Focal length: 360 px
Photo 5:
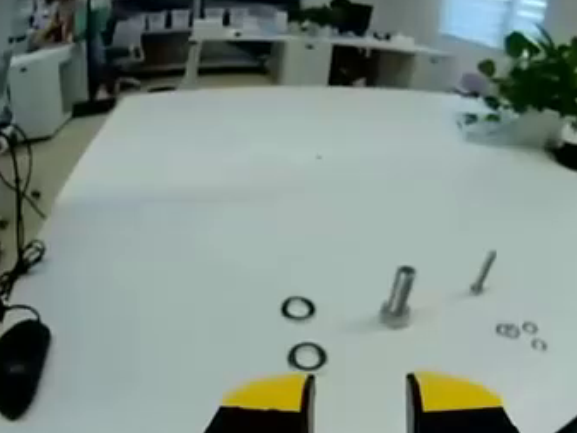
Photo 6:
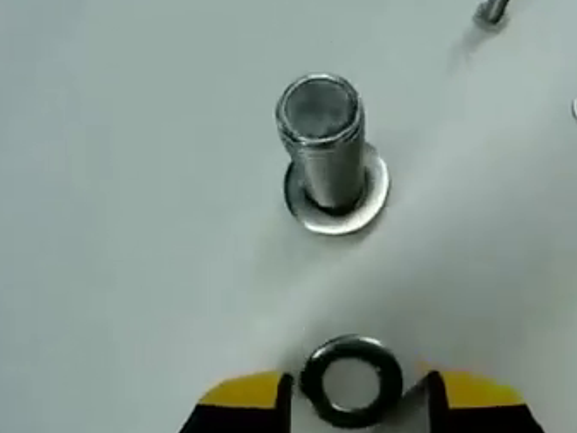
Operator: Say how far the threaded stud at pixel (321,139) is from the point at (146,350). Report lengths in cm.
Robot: About 11.8 cm
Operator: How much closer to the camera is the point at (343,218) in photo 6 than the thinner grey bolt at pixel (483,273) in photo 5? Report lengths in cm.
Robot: 24.4 cm
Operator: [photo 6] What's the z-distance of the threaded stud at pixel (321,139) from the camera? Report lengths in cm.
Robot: About 7.5 cm
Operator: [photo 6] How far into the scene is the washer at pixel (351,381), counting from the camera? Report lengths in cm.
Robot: About 12.2 cm
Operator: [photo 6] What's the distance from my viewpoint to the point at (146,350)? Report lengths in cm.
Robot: About 13.9 cm
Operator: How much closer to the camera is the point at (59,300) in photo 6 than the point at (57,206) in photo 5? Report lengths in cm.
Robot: 36.3 cm
